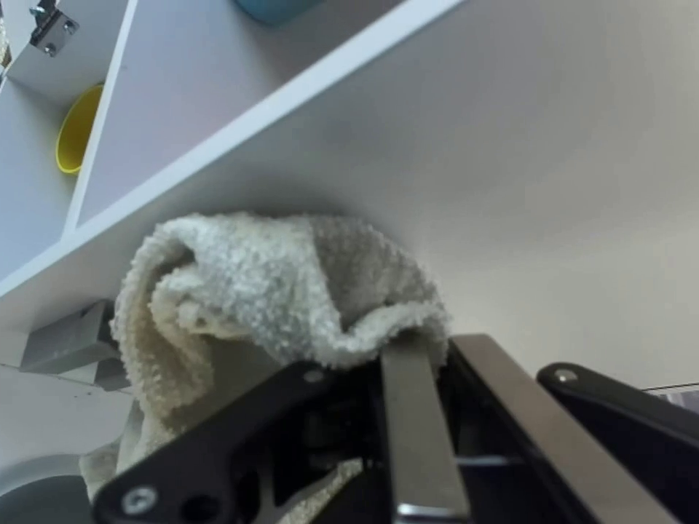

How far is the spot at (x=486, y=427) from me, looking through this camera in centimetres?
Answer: 11.2 centimeters.
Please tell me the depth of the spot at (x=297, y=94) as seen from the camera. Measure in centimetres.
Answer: 10.4 centimeters.
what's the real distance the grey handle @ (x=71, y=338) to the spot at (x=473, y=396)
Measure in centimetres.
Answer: 14.4 centimeters.
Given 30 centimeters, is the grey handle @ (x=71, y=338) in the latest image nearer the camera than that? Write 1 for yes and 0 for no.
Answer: 1
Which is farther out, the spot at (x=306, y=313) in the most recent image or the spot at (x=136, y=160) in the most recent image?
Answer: The spot at (x=136, y=160) in the most recent image.
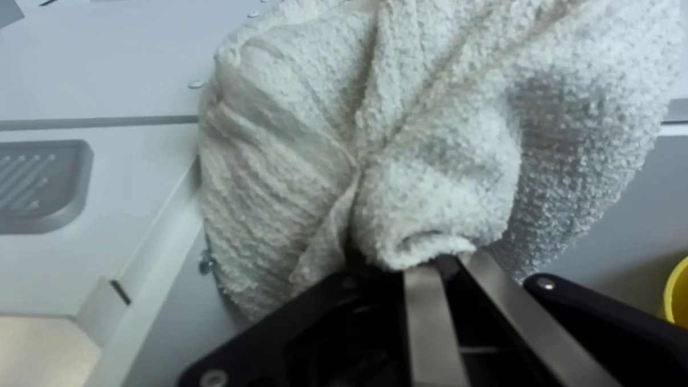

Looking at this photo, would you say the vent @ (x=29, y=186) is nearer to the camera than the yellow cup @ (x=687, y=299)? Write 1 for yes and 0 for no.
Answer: 1
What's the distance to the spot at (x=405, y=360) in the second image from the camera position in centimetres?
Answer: 8.4 centimeters.
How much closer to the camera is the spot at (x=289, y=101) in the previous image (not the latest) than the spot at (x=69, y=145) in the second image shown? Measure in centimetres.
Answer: 4.2 centimeters.
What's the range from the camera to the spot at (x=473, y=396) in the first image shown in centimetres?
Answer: 11.9 centimeters.
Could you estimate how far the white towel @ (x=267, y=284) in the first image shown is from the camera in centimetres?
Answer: 11.8 centimeters.
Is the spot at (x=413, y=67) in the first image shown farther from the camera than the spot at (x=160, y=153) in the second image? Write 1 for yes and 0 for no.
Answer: 0
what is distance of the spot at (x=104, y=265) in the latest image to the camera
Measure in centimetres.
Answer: 11.1 centimeters.
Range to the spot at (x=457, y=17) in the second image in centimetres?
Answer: 12.2 centimeters.
